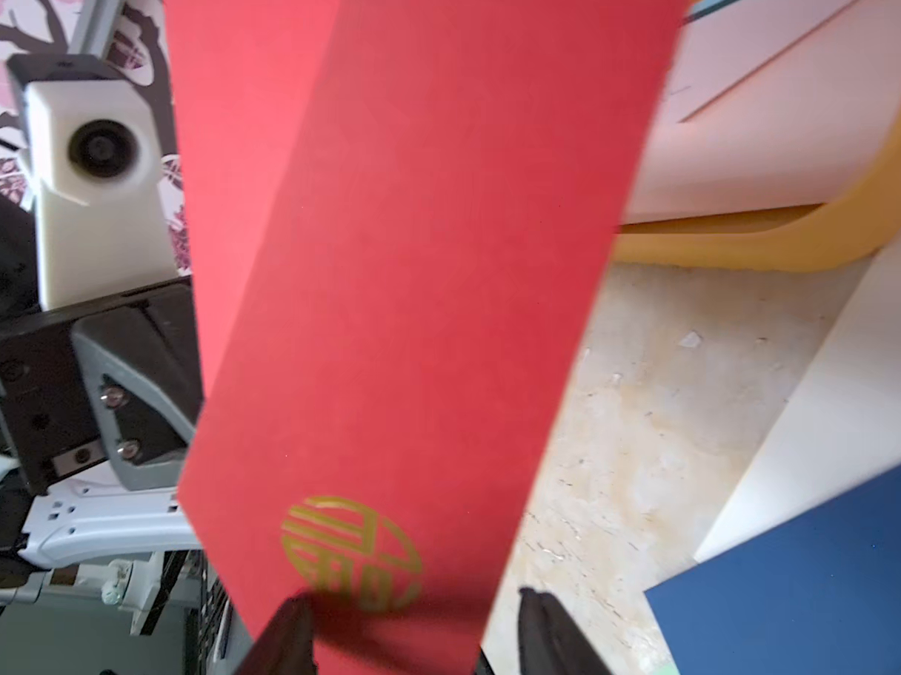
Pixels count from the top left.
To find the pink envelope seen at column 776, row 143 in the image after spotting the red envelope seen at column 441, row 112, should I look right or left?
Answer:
Right
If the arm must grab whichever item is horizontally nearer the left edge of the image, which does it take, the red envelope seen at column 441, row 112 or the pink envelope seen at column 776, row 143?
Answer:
The red envelope
